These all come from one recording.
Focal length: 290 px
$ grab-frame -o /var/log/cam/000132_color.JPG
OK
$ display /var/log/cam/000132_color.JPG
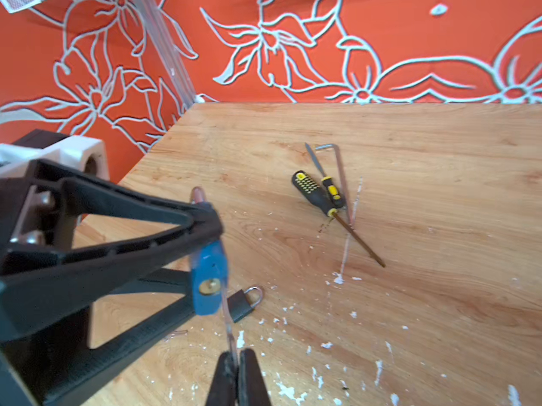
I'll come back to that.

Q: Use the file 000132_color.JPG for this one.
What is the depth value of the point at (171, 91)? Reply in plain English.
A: The point at (171, 91) sits about 820 millimetres away.
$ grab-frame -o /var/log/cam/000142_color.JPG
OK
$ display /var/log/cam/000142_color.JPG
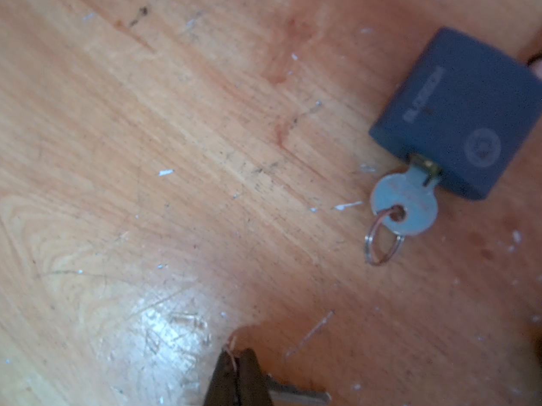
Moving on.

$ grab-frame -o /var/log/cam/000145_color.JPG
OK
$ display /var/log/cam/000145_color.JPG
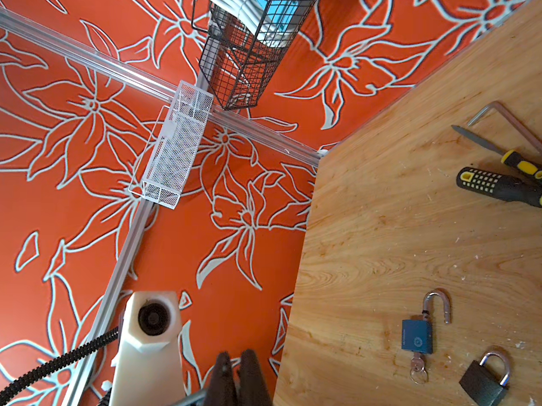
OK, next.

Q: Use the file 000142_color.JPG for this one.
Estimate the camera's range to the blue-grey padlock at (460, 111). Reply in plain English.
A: 91 millimetres.
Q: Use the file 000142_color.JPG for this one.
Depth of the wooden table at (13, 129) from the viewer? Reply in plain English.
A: The wooden table at (13, 129) sits about 107 millimetres away.
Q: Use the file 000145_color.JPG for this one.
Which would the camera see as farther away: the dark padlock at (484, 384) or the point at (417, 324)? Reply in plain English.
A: The point at (417, 324), it's more distant.
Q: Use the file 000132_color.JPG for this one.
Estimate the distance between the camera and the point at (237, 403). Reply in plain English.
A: 72 millimetres or so.
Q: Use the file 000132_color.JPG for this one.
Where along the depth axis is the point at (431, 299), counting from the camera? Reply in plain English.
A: Around 337 millimetres.
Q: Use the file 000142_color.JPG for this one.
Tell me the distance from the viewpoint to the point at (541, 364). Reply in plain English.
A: It's roughly 100 millimetres from the lens.
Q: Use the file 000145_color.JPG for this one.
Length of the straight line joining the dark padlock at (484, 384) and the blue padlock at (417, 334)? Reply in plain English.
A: 84 millimetres
